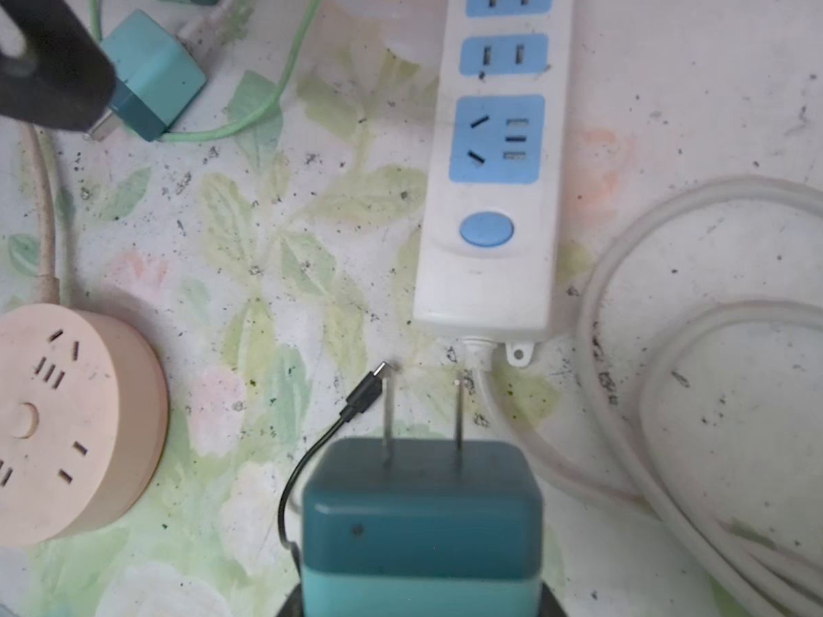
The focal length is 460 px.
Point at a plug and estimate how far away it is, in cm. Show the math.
Pixel: (421, 527)
Edges: (297, 563), (541, 563)
Apparent size = 541 - 297 = 244 px
True size ≈ 3.9 cm
Distance = focal length × true size / apparent size = 460 × 3.9 / 244 = 7.4 cm
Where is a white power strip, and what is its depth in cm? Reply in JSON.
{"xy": [494, 144], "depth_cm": 17.7}
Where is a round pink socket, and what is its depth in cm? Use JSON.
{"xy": [51, 421], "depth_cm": 20.1}
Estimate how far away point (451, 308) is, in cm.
17.0
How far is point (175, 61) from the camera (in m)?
0.22
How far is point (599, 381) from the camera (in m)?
0.18
